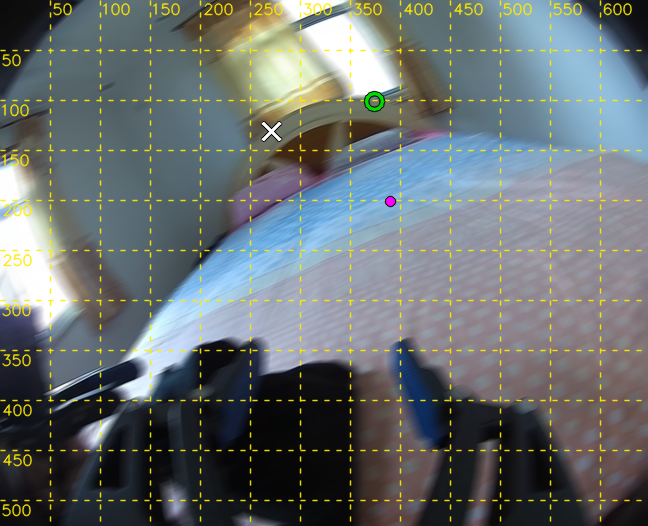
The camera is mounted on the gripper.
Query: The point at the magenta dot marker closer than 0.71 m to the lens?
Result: yep
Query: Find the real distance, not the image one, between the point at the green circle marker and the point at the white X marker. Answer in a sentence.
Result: The actual distance between the point at the green circle marker and the point at the white X marker is close to 0.766 m.
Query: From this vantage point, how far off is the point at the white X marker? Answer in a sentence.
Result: The camera's distance to the point at the white X marker comes out to 1.561 m.
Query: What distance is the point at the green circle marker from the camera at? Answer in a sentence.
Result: The camera is separated from the point at the green circle marker by 1.380 m.
